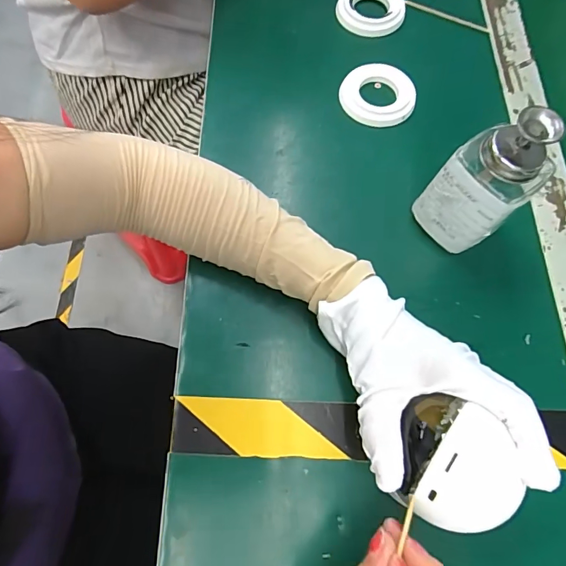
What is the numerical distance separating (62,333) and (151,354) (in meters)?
0.117

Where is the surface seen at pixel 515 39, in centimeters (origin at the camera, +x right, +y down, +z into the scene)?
(25.0, -26.4, 45.6)

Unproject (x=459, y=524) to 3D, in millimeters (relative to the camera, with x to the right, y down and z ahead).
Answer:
(97, 133, 246)

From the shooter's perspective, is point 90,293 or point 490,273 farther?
point 90,293

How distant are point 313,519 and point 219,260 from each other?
0.194 meters

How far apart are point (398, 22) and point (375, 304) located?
1.131ft

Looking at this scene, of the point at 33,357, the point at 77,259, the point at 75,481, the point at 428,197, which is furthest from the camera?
the point at 77,259

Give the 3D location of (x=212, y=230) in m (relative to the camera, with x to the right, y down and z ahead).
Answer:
(-0.052, -0.039, 0.299)

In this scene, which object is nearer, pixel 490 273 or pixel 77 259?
pixel 490 273

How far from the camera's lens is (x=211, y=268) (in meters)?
0.337

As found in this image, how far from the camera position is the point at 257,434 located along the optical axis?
30.3cm

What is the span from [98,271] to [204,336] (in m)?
0.936

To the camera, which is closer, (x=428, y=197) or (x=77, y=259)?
(x=428, y=197)

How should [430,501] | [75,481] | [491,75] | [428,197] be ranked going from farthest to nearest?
[491,75] → [75,481] → [428,197] → [430,501]

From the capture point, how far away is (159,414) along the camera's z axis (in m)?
0.486

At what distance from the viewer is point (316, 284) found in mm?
291

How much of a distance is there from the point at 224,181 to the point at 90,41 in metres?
0.391

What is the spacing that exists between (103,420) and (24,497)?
0.141m

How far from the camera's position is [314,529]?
0.289 meters

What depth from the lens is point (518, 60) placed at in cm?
44.8

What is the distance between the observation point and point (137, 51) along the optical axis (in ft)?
1.730

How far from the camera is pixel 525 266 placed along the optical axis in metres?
0.361

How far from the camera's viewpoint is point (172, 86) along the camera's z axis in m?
0.593
